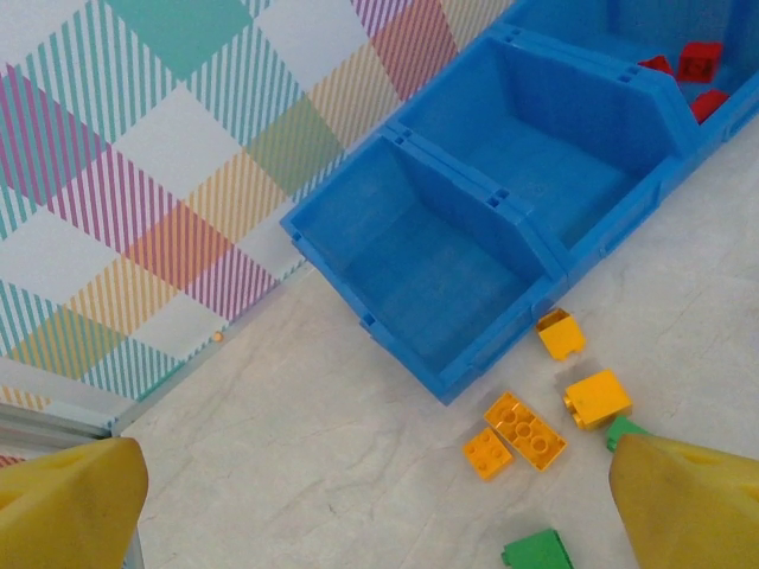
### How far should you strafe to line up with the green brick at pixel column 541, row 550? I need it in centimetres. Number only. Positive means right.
+12.0

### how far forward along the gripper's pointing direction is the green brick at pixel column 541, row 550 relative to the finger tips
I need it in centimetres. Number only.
14.5

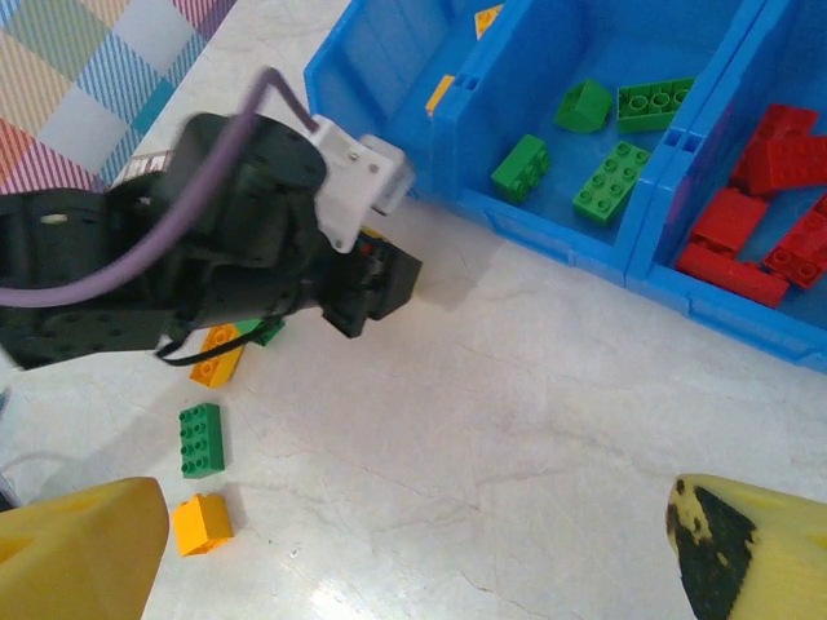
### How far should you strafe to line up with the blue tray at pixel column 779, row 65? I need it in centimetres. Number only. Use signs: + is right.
+26.4

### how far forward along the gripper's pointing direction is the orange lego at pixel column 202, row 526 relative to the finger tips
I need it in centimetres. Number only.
23.1

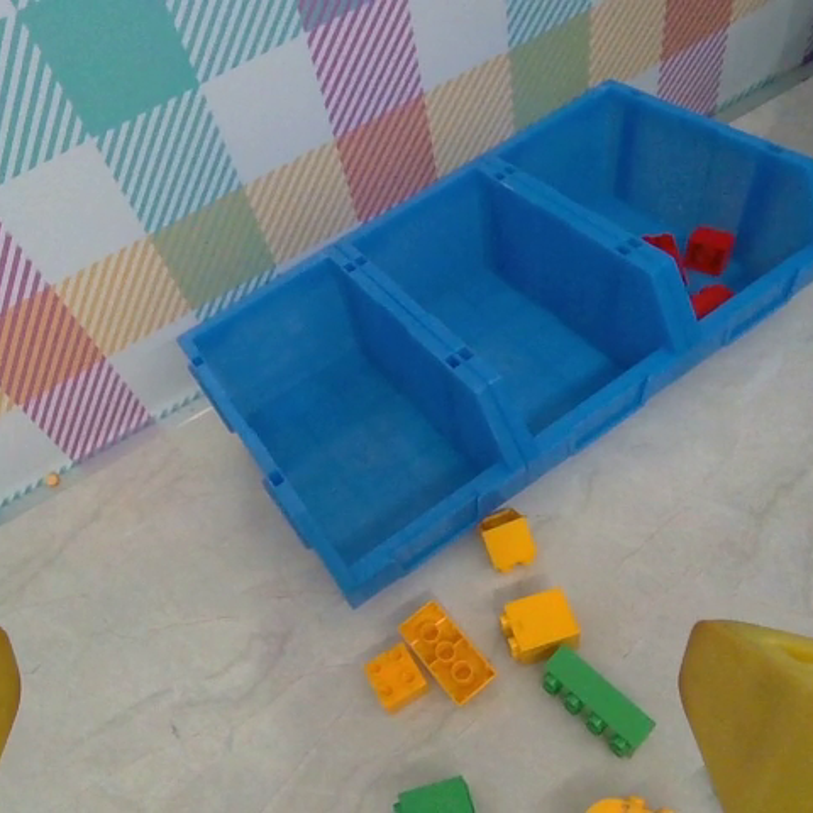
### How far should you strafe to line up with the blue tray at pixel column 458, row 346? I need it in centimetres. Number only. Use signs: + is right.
+8.0

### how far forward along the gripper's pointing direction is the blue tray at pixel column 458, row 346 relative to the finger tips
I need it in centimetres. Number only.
35.9

